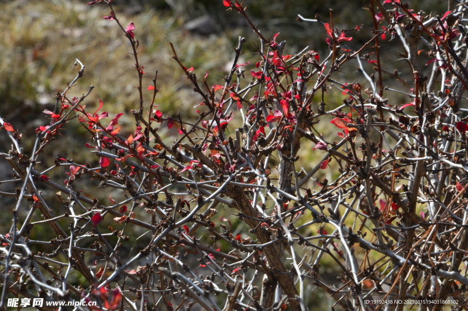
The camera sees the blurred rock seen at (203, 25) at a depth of 314 cm.
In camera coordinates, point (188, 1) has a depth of 321 cm.
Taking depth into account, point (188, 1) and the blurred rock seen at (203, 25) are 17 cm apart.
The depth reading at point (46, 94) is 254 cm.
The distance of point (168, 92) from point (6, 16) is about 97 cm.
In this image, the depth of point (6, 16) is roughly 299 cm.
